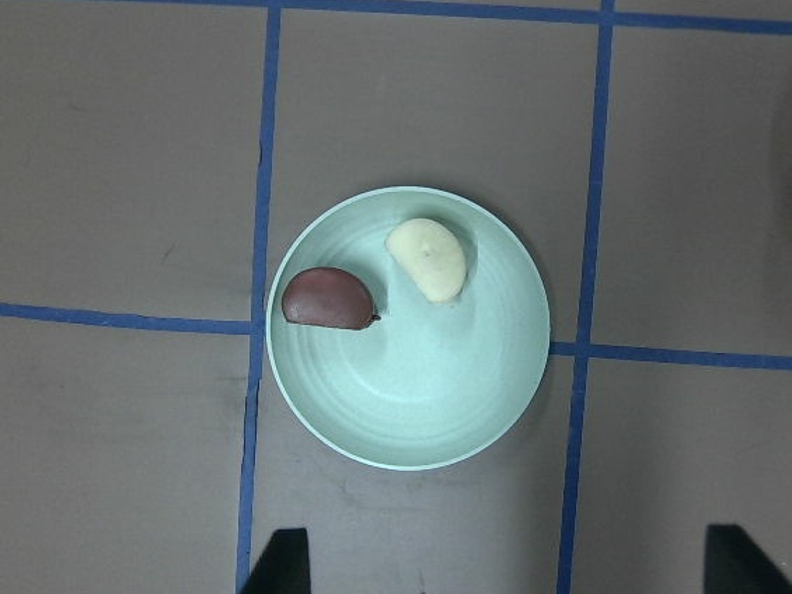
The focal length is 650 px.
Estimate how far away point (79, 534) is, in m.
0.50
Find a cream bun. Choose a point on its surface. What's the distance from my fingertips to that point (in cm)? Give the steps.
Where the fingertips would meet: pixel (502, 541), depth ≈ 16.0 cm
Cream bun: pixel (428, 259), depth ≈ 44.2 cm
Forward = object depth − fingertip depth = 44.2 − 16.0 = 28.2 cm
Right of the fingertips ≈ -3.0 cm
Down from the fingertips ≈ -9.0 cm
Distance = √(forward² + right² + down²) = √(28.2² + (-3.0)² + (-9.0)²) = 29.8 cm
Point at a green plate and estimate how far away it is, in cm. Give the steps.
Position in the image: (422, 405)
Edge pixels: (267, 328), (550, 328)
Size in the image = 550 − 267 = 283 px
Physical size ≈ 20.3 cm
Distance from the camera = focal length × physical size / size in the image = 650 × 20.3 / 283 = 46.6 cm
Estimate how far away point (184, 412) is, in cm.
49.2
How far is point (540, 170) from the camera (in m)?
0.47
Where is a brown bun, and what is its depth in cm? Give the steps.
Position in the image: (330, 299)
Edge pixels: (284, 292), (373, 302)
Size in the image = √((373 − 284)² + (302 − 292)²) = 90 px
Physical size ≈ 6.1 cm
Distance from the camera = focal length × physical size / size in the image = 650 × 6.1 / 90 = 44.1 cm
